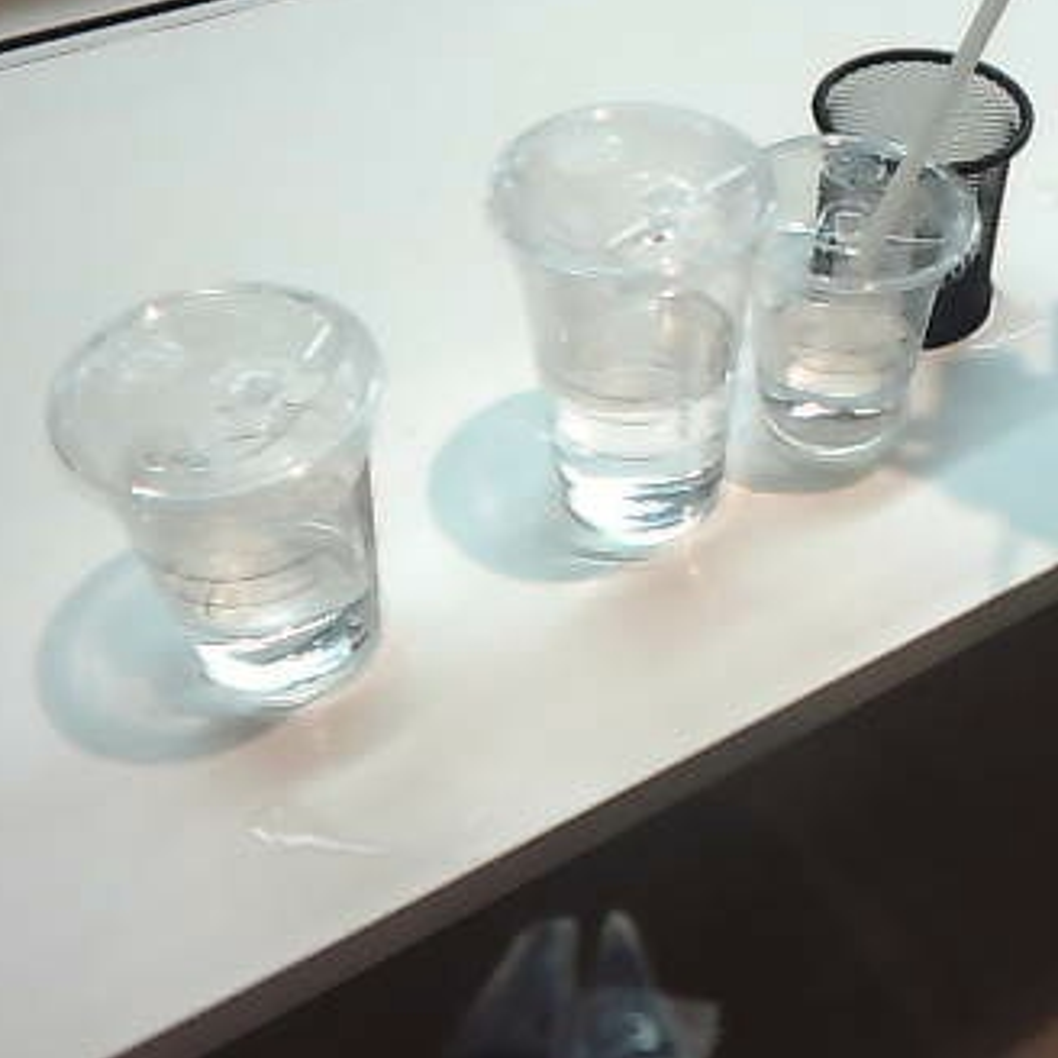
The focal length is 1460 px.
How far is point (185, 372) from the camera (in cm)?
44.9
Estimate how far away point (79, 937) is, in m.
0.448
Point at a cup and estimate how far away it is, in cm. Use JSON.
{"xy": [217, 411], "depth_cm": 44.1}
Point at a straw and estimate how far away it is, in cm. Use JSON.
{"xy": [946, 104], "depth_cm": 49.8}
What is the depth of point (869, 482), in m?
0.591
